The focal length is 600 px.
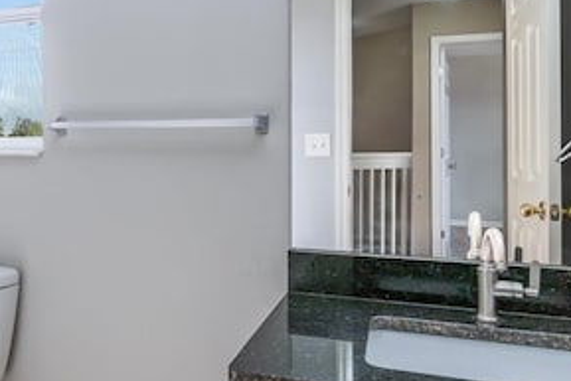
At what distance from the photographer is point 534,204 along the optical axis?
4.94ft

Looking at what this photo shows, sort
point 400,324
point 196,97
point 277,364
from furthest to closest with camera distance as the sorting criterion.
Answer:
point 196,97, point 400,324, point 277,364

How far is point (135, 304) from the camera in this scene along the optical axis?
1747mm

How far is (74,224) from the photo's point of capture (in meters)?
1.77

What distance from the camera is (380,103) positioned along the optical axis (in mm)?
1567

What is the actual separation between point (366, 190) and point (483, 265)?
320mm

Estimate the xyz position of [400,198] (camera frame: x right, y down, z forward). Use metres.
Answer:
(0.27, 0.02, 1.58)

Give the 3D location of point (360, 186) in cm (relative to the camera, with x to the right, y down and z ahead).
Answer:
(17, -1, 159)

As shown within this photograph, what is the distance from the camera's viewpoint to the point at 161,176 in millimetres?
1701

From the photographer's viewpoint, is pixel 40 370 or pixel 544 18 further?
pixel 40 370

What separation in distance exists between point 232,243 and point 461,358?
618mm

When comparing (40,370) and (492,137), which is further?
(40,370)

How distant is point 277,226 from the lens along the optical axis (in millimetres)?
1641

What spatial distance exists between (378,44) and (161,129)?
617 millimetres

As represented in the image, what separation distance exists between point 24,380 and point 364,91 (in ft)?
4.47

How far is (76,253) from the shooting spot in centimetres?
177

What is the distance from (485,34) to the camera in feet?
4.95

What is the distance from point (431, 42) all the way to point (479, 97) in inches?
6.6

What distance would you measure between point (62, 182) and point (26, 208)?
0.16 meters

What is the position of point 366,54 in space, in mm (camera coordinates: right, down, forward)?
(189, -340, 1559)

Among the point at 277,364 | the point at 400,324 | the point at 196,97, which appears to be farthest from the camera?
the point at 196,97

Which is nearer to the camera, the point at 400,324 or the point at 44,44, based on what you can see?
the point at 400,324

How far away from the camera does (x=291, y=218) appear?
1.62 meters
